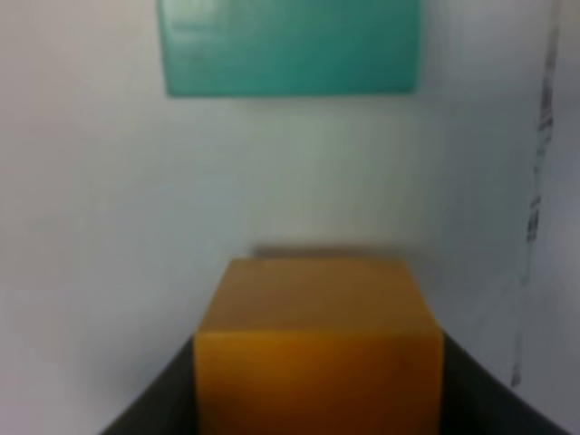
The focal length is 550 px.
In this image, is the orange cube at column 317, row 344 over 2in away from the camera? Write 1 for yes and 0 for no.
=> 1
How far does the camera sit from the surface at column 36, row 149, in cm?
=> 12.7cm
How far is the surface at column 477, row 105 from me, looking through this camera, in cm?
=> 12.7cm
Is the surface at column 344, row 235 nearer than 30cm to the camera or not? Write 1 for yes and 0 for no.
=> 1
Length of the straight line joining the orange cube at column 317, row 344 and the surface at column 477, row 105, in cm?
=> 6.7cm
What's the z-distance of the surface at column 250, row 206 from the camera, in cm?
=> 13.5cm
